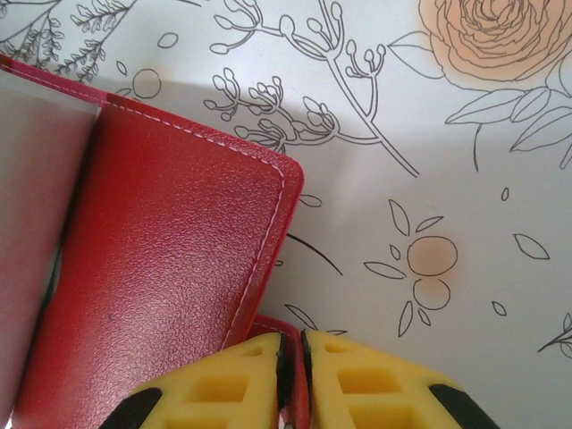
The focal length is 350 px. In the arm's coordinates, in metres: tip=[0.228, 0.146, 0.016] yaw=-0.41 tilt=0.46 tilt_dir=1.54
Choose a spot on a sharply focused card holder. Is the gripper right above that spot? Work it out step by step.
Sharply focused card holder: at (161, 269)
Where the gripper would land: (293, 347)
Gap right in the image: about -0.036 m
Gap up in the image: about 0.021 m
Image right, in the arm's axes = (cos(yaw), sin(yaw)) = (cos(-0.41), sin(-0.41)) = (0.917, -0.399)
Image up, in the arm's axes = (-sin(yaw), cos(yaw)) = (0.399, 0.917)
Move = gap right * image right + gap up * image up = -0.036 * (0.917, -0.399) + 0.021 * (0.399, 0.917) = (-0.025, 0.034) m
New position = tip + move = (0.228, 0.146) + (-0.025, 0.034) = (0.203, 0.180) m
Distance to move = sqrt((-0.025)^2 + 0.034^2) = 0.042 m
Lined up (within 0.02 m)? 0.042 >= 0.02, so no
